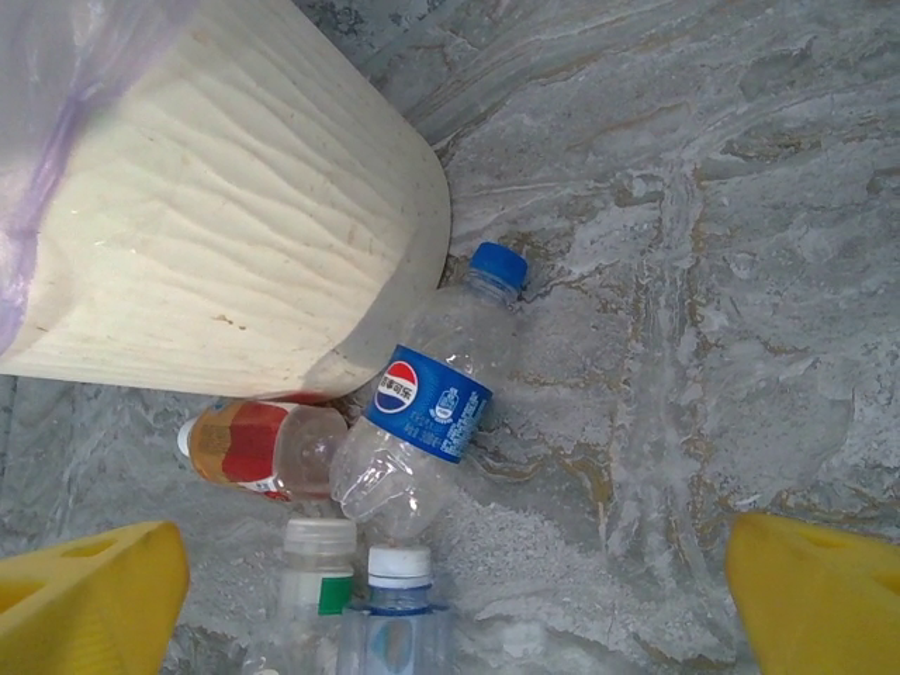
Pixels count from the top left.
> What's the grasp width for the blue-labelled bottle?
2.1 inches
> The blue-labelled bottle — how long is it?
6.0 inches
